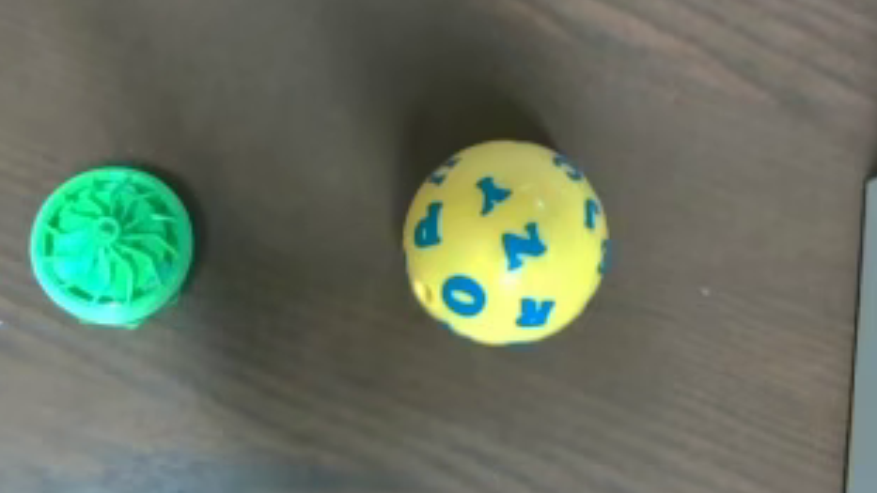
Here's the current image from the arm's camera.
In the horizontal range covered by the yellow ball and the green ridged toy, is the green ridged toy at the left or right end?

Left

The yellow ball is not as close as the green ridged toy to which side edge of the photo, right or left?

Left

